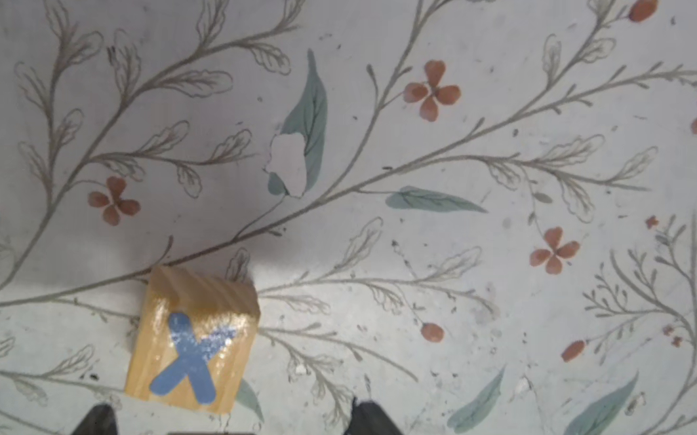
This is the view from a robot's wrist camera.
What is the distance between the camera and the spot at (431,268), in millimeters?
142 millimeters
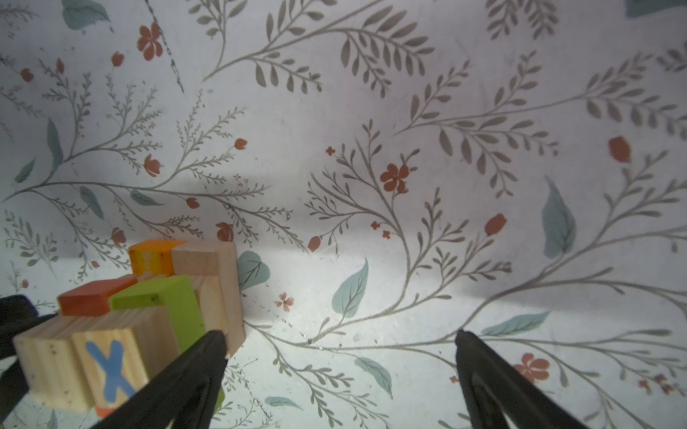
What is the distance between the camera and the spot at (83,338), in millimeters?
85 millimeters
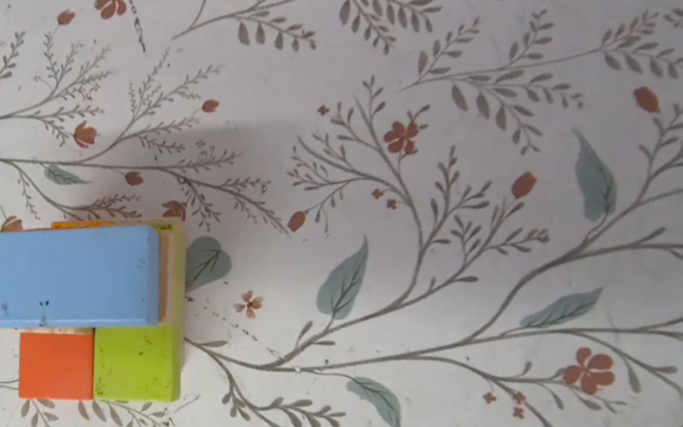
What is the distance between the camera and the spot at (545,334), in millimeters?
241 millimeters
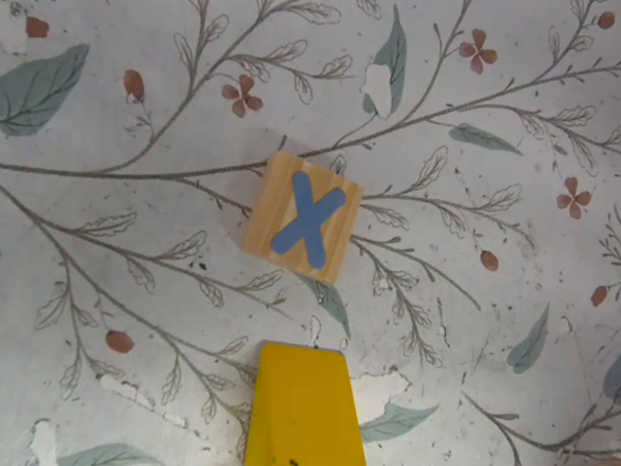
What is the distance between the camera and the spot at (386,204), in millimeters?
200 millimeters
